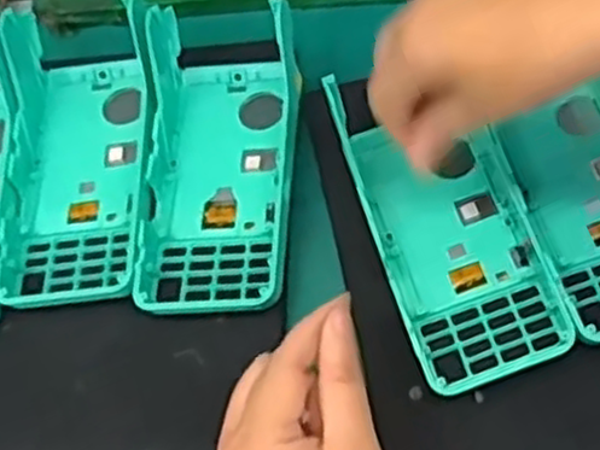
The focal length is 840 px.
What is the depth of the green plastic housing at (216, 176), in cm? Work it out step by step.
Edges: (270, 0), (256, 312)
True size ≈ 16.7 cm
Size in the image = √((270 - 256)² + (312 - 0)²) = 312 px
Distance from the camera = focal length · true size / size in the image = 840 · 16.7 / 312 = 45.0 cm
